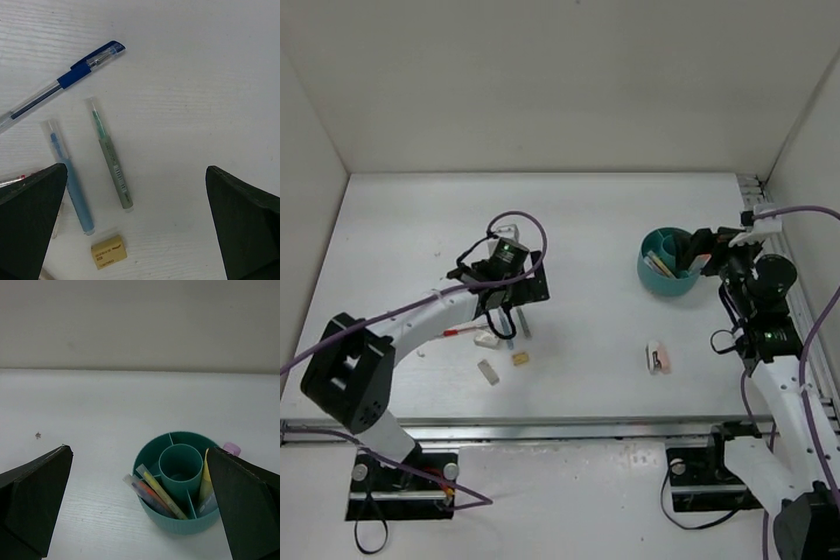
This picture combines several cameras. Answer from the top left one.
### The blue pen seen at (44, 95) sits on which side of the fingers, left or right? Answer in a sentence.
To line up with the blue pen seen at (44, 95), the gripper must shift left.

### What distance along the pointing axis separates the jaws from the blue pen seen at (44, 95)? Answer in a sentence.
The approach depth from the fingertips to the blue pen seen at (44, 95) is about 7.5 cm.

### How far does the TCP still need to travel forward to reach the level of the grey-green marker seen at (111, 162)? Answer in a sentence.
Ignoring sideways offset, the grey-green marker seen at (111, 162) is ahead of the fingertips along the gripper's axis by 4.2 cm.

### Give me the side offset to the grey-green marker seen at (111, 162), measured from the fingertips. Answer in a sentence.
Taken left-right from the claw, the grey-green marker seen at (111, 162) is located 2.5 cm left.

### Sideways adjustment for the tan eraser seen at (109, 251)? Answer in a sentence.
The TCP must translate sideways to align with the tan eraser seen at (109, 251), by 2.9 cm left.

